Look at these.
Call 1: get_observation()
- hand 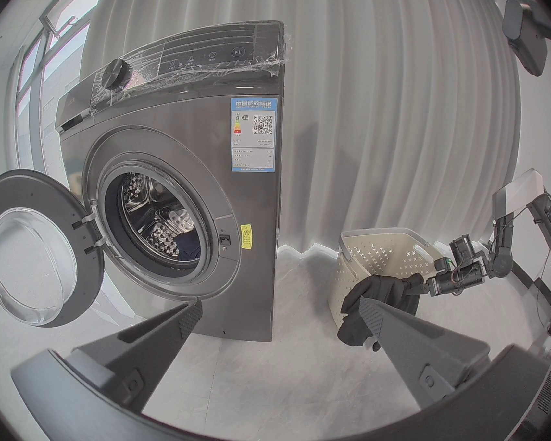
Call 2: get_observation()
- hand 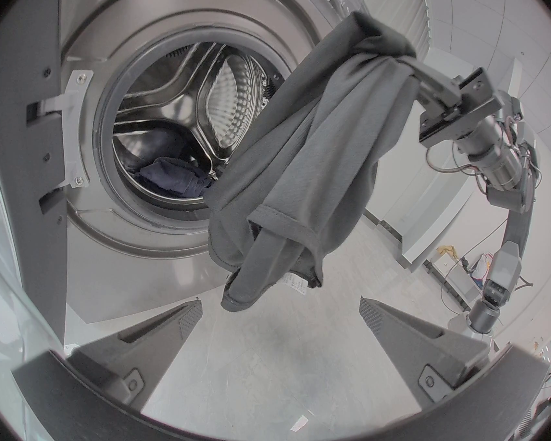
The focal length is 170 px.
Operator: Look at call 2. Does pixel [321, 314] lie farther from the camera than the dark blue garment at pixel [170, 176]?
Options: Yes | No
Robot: Yes
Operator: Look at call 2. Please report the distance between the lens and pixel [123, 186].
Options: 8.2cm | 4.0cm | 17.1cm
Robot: 17.1cm
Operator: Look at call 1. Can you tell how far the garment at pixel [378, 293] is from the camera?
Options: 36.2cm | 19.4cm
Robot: 36.2cm
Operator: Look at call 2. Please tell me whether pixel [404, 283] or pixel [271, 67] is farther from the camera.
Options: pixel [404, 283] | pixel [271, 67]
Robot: pixel [404, 283]
